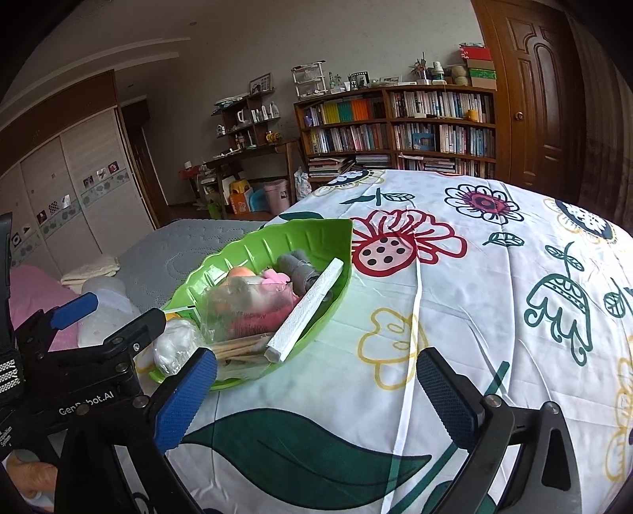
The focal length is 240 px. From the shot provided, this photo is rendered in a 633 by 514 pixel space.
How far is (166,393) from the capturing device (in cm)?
6.8

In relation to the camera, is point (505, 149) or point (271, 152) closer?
point (505, 149)

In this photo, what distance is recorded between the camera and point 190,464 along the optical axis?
0.404ft

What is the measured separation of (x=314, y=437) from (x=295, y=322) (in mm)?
82

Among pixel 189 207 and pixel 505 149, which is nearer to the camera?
pixel 505 149

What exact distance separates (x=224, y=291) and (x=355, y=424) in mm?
148

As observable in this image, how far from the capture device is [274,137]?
2.151 meters

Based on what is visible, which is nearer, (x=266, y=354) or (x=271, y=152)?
(x=266, y=354)

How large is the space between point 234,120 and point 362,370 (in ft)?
9.686

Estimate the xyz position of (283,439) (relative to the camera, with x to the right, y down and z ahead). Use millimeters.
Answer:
(-24, 111, 140)

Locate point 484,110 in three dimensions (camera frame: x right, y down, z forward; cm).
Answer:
(112.0, -113.9, 105.9)

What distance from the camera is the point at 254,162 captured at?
8.470 feet

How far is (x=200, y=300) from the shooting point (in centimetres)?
24.5

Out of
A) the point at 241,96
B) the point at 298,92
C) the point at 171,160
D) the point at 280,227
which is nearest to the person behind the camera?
the point at 280,227

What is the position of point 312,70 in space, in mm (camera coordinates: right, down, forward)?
(-54, -1716, 1461)

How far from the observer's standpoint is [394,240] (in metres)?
0.296

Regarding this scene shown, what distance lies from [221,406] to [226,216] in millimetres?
2892

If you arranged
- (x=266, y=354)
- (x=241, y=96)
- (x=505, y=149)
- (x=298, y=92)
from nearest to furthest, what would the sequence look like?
(x=266, y=354), (x=505, y=149), (x=298, y=92), (x=241, y=96)

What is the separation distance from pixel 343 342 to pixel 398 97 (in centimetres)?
187.2

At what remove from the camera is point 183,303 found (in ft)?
0.746

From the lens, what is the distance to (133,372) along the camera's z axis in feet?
0.269

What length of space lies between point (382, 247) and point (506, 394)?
21.5 cm

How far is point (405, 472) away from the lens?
10.7cm
